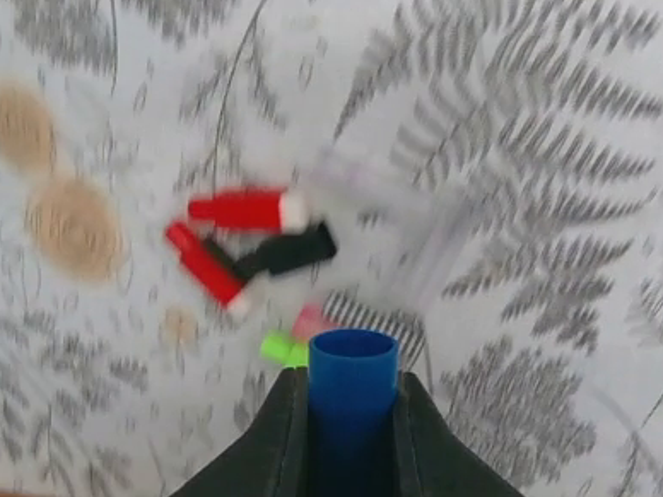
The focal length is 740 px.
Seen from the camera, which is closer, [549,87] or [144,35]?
[549,87]

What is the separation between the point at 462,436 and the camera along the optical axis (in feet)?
0.86

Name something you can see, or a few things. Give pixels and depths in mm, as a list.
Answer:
- blue cap (352,386): 121 mm
- loose caps (246,207): 243 mm

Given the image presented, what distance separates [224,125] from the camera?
0.810 ft

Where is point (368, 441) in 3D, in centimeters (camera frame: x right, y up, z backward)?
(0.6, -3.2, -12.1)

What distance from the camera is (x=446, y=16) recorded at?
21.6 centimetres

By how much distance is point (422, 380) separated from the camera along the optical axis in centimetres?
26.0

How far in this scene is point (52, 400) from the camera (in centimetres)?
31.2

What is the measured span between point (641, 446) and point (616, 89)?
0.12 metres

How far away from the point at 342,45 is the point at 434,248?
7.0 cm

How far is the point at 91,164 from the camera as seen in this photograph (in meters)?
0.27

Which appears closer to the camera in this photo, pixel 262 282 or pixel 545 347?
pixel 545 347

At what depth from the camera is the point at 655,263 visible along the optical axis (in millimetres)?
223

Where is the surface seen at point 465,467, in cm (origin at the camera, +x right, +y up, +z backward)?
(1.7, -2.8, -9.2)

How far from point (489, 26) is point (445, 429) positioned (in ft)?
0.47

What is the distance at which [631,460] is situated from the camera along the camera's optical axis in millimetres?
249

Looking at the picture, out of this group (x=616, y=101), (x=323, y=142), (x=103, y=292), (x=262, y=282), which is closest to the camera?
(x=616, y=101)

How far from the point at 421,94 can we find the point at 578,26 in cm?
4.9
